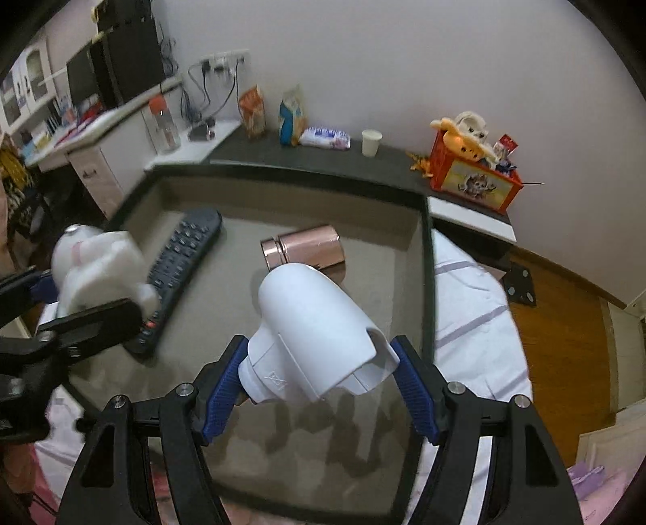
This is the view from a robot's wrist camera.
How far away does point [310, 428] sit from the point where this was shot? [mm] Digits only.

145

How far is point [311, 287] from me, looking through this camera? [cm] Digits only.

8.2

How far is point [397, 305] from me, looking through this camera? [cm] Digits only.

19.3

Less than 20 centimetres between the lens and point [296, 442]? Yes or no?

yes

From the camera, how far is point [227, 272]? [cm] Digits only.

20.6

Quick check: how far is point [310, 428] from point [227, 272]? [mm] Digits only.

142

